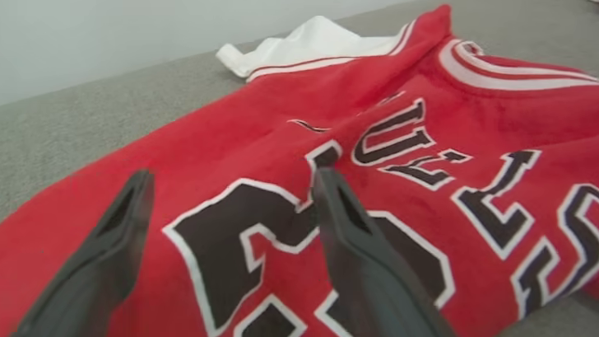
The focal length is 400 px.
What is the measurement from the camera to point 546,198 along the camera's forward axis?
16.7 centimetres

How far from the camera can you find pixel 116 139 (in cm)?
22.4

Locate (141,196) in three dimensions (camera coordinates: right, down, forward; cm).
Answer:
(-3.8, 0.7, 9.1)

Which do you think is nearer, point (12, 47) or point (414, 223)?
point (414, 223)

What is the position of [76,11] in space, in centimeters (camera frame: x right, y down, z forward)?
(-24.9, -17.8, 40.8)

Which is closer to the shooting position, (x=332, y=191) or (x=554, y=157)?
(x=332, y=191)

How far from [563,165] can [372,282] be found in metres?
0.147

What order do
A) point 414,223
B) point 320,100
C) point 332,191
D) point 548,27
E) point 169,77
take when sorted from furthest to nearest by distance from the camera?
point 548,27, point 169,77, point 320,100, point 414,223, point 332,191

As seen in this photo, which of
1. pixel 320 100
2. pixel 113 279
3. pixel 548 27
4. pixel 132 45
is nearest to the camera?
pixel 113 279

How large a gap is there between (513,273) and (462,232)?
0.020 m

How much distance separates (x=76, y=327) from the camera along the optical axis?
0.061m

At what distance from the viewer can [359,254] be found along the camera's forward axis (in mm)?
83

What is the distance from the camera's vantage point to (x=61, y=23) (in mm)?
404

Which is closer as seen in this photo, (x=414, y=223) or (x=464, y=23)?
(x=414, y=223)

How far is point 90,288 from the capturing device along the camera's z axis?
0.220 feet

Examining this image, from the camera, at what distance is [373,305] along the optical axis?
7.5 cm

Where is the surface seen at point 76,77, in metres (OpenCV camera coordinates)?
(-0.267, -0.110, 0.439)

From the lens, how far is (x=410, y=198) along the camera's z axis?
0.545 ft

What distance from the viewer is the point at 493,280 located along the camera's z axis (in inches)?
5.63

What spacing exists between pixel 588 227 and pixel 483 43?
0.778 ft

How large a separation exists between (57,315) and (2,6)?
0.451 m

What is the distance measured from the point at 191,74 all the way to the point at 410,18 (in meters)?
0.238

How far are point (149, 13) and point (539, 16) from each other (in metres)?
0.407
